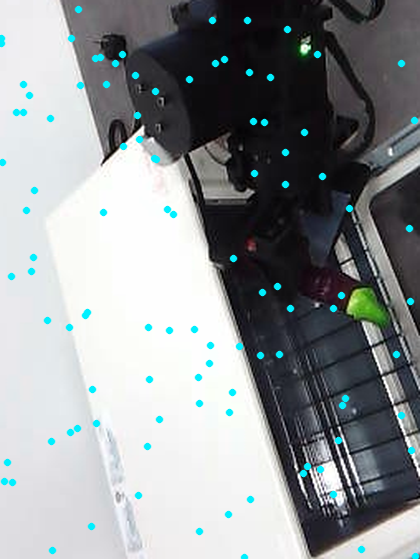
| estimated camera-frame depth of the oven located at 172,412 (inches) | 22.7 |
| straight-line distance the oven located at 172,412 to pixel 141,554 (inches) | 5.0 |
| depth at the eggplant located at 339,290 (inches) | 22.0 |
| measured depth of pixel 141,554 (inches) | 24.4 |
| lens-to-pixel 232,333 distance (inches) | 20.5 |
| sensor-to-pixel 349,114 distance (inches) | 26.9 |
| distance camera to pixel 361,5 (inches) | 26.0 |
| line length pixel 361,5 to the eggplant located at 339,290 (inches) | 11.0 |
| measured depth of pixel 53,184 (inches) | 37.9 |
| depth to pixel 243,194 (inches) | 23.4 |
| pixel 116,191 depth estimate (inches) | 24.1 |
